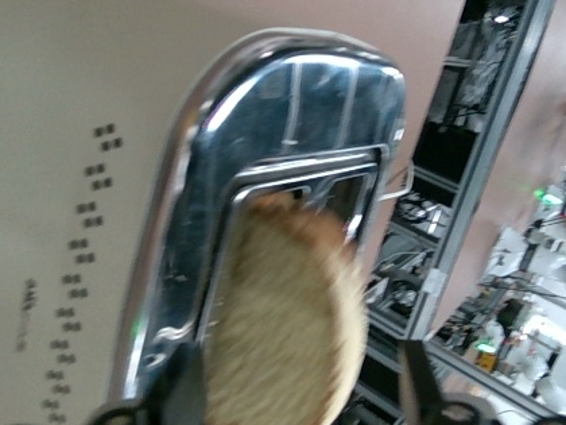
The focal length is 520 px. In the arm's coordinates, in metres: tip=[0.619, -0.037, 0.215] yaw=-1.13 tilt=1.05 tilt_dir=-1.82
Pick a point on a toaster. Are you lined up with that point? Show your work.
Toaster: pixel (26, 157)
Where the gripper would land if lowered vertically: (216, 304)
Offset right in the picture ≈ -0.012 m
Offset up in the picture ≈ 0.038 m
Picture right, in the arm's axes = (cos(yaw), sin(yaw)) = (cos(-1.13), sin(-1.13)) = (0.427, -0.904)
Picture up, in the arm's axes = (-sin(yaw), cos(yaw)) = (0.904, 0.427)
Move = offset right * picture right + offset up * picture up = -0.012 * (0.427, -0.904) + 0.038 * (0.904, 0.427) = (0.029, 0.027) m
Target = tip + move = (0.619, -0.037) + (0.029, 0.027) = (0.648, -0.010) m
Distance to move = sqrt(0.029^2 + 0.027^2) = 0.040 m
Lined up (within 0.02 m)? 0.040 >= 0.02, so no
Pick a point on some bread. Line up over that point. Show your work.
Bread: pixel (289, 312)
Where the gripper would land if lowered vertically: (216, 304)
Offset right in the picture ≈ 0.016 m
Offset up in the picture ≈ -0.006 m
Picture right, in the arm's axes = (cos(yaw), sin(yaw)) = (cos(-1.13), sin(-1.13)) = (0.427, -0.904)
Picture up, in the arm's axes = (-sin(yaw), cos(yaw)) = (0.904, 0.427)
Move = offset right * picture right + offset up * picture up = 0.016 * (0.427, -0.904) + (-0.006) * (0.904, 0.427) = (0.001, -0.017) m
Target = tip + move = (0.619, -0.037) + (0.001, -0.017) = (0.620, -0.054) m
Distance to move = sqrt(0.001^2 + (-0.017)^2) = 0.017 m
Already lined up (within 0.02 m)? 0.017 < 0.02, so yes
